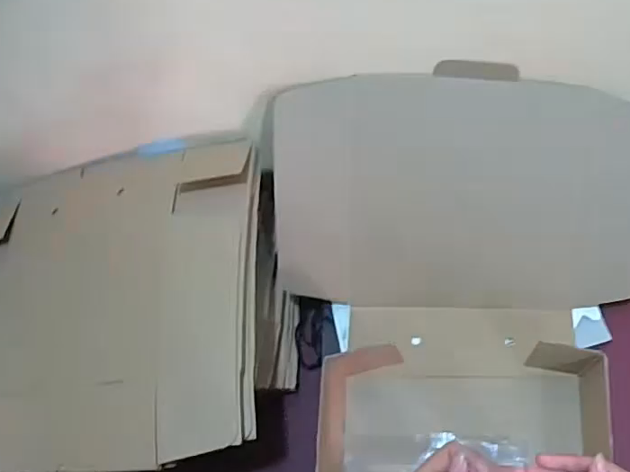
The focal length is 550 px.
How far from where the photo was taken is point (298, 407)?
721 millimetres

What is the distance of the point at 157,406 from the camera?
0.567 m

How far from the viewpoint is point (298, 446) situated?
68.8 cm

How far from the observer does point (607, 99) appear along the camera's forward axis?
62.1 centimetres

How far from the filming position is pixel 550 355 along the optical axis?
0.594m

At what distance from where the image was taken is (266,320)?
72.7 cm

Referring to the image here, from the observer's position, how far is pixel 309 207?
0.743 metres

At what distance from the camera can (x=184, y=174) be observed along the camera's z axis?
0.698 metres

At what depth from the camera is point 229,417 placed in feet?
1.796
